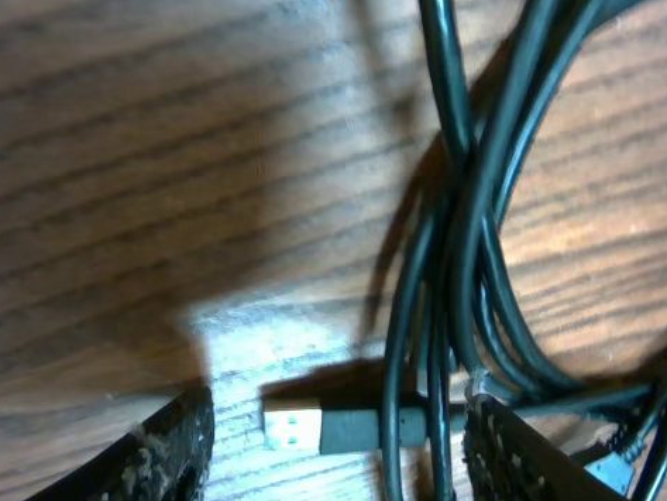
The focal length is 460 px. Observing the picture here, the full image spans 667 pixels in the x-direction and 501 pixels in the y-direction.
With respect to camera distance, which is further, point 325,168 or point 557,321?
point 557,321

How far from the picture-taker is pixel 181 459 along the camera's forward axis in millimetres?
78

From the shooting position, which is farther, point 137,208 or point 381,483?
point 381,483

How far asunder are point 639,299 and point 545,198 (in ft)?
0.16

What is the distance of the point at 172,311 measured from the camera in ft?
0.30

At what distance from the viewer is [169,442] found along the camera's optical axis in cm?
7.3

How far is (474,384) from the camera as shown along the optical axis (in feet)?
0.38

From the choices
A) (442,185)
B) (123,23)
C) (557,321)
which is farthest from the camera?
(557,321)

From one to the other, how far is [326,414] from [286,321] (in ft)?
0.08

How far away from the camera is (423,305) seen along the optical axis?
0.11 meters

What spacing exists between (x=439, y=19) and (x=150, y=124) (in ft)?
0.18

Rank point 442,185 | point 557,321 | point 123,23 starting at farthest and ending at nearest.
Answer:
point 557,321 → point 442,185 → point 123,23

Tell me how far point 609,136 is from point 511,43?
35 millimetres

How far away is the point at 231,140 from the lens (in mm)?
84

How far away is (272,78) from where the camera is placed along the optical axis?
0.08m

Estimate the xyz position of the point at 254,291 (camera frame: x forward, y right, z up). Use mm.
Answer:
(96, -16, -8)

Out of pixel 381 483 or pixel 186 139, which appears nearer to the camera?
pixel 186 139

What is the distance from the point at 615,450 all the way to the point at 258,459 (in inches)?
3.94

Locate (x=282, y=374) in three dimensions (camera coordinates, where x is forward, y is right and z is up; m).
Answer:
(0.104, -0.011, -0.028)

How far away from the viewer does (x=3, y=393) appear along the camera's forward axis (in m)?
0.09

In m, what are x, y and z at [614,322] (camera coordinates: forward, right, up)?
(0.125, 0.079, -0.020)

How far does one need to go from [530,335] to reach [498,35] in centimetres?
7.0

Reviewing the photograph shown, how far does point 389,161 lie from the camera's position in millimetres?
93
